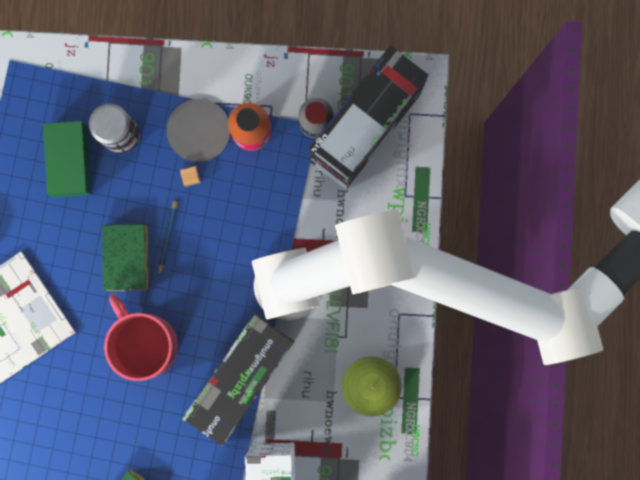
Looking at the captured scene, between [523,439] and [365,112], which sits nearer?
[365,112]

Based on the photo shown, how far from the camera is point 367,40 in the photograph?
307.4 centimetres

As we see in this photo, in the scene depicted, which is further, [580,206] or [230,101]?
[580,206]

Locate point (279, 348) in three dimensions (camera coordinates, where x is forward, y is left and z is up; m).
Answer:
(2.149, 0.054, -0.144)

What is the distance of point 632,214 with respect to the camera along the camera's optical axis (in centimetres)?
189.6

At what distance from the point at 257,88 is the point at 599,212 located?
3.330ft

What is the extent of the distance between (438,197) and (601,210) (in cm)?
87.9

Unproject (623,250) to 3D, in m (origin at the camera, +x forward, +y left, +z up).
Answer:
(1.889, -0.355, -0.012)

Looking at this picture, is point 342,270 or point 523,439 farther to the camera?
point 523,439

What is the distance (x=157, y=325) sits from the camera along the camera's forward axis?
7.358 feet

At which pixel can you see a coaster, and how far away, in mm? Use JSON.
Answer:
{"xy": [198, 130], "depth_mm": 2257}

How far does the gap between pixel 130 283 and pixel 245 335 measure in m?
0.187

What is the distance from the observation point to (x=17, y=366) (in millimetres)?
2231

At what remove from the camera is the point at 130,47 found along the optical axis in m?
2.269

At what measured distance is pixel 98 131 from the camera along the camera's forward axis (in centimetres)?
212.6

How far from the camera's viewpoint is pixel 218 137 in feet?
7.402

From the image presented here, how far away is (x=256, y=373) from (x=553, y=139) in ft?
1.630

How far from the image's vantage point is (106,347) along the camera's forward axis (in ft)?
7.055
